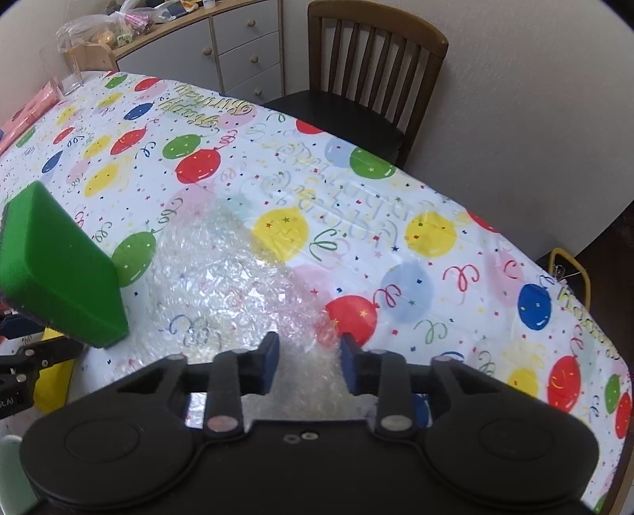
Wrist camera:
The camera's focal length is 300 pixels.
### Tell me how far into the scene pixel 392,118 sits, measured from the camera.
About 77.5cm.

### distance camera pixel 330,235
It's about 20.9cm away.

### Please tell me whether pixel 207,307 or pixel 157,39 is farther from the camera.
The farther one is pixel 157,39.

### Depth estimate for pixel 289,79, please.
93.5cm.

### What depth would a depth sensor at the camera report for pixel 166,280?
19.2cm.

